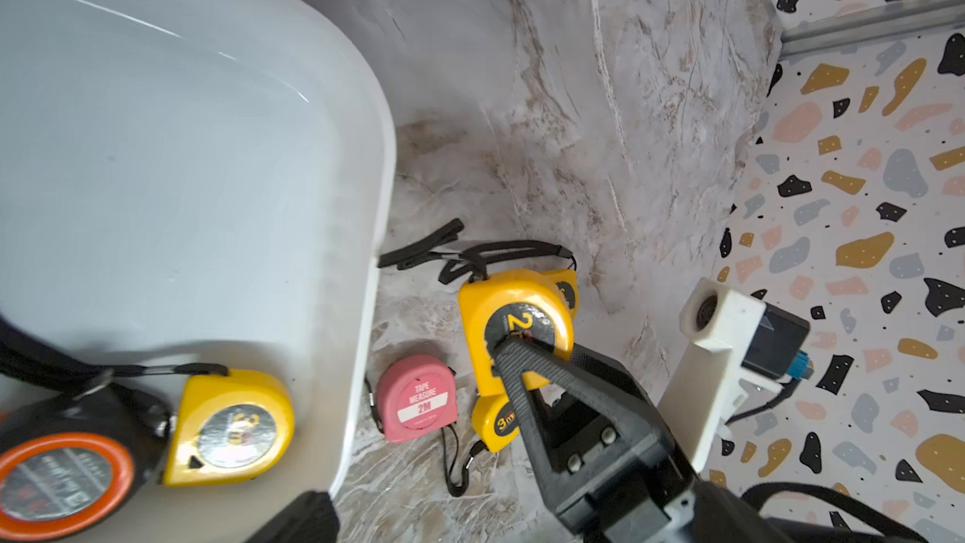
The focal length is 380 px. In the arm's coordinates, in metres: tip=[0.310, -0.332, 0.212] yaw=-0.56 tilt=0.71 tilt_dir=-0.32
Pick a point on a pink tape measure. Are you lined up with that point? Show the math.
Pink tape measure: at (415, 405)
Going straight down, the gripper lands at: (341, 326)
Gap right in the picture ≈ 0.050 m
Gap up in the picture ≈ -0.082 m
Picture right, in the arm's axes = (cos(yaw), sin(yaw)) = (cos(-0.56), sin(-0.56)) = (0.847, -0.531)
Picture up, in the arm's axes = (-sin(yaw), cos(yaw)) = (0.531, 0.847)
Move = gap right * picture right + gap up * picture up = 0.050 * (0.847, -0.531) + (-0.082) * (0.531, 0.847) = (-0.001, -0.096) m
New position = tip + move = (0.310, -0.332) + (-0.001, -0.096) = (0.309, -0.428) m
Length of the move = sqrt((-0.001)^2 + (-0.096)^2) = 0.096 m
Lined up (within 0.02 m)? 0.096 >= 0.02, so no
